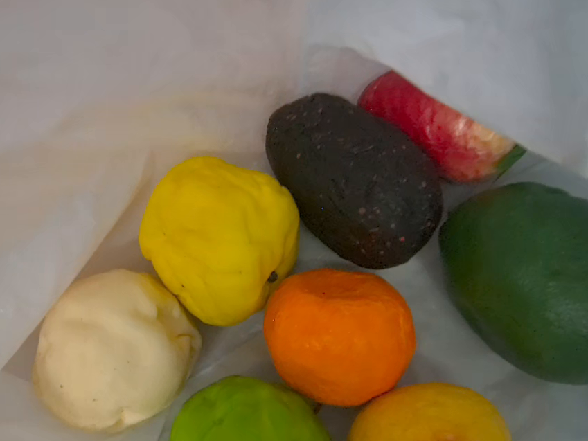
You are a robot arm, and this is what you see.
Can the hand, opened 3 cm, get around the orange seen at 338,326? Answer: no
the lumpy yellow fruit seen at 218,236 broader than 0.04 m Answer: yes
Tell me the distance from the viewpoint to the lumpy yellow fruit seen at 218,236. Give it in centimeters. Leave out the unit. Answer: 18.9
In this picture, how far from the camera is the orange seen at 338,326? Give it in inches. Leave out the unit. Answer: 7.3
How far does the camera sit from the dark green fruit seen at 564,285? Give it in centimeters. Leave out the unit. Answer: 16.9
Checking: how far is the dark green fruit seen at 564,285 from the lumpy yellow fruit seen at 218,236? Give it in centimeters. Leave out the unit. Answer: 12.9
